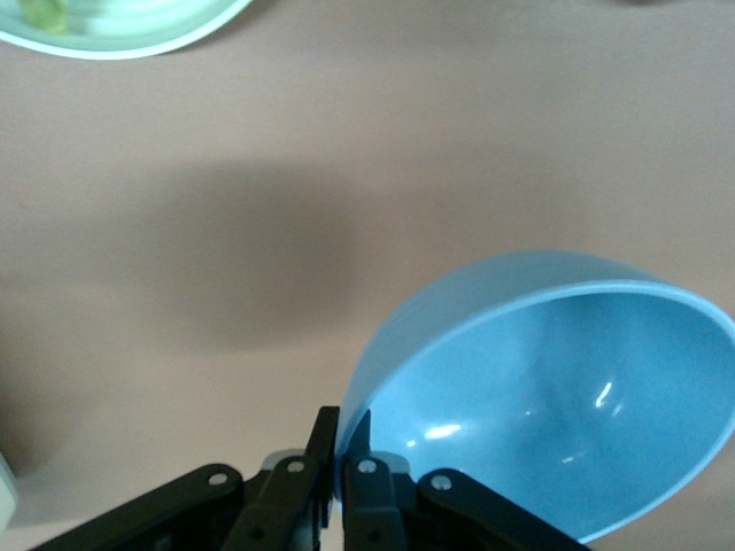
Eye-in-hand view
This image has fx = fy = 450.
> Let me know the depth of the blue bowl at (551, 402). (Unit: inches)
7.6 inches.
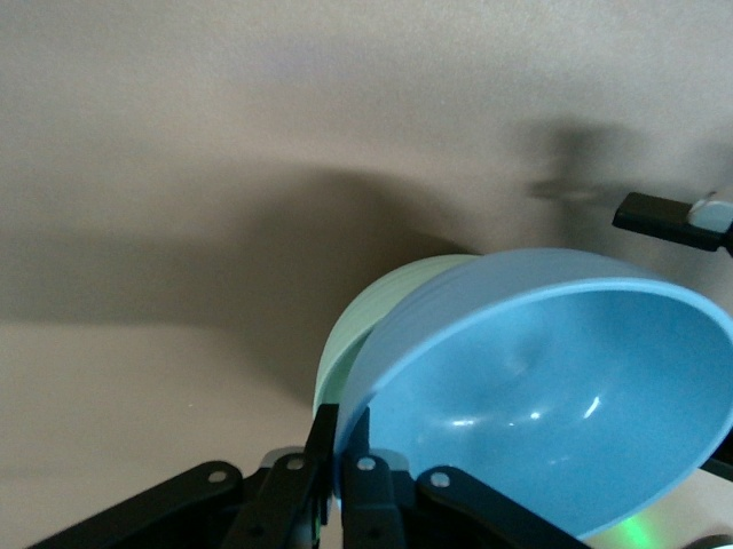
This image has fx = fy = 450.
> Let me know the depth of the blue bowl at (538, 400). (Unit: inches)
7.5 inches.
